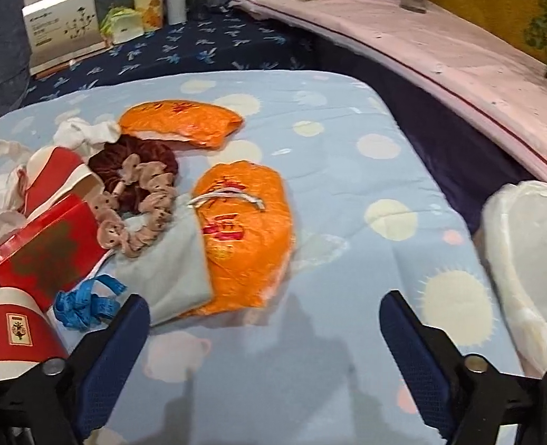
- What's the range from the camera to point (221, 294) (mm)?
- approx. 185 millimeters
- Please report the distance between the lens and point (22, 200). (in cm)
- approx. 23.4 centimeters
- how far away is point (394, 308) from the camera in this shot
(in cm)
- approx. 9.8 centimeters
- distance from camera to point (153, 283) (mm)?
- approx. 200 millimeters
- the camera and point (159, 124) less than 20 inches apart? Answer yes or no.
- yes
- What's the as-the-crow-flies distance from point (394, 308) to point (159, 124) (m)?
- approx. 0.279 meters
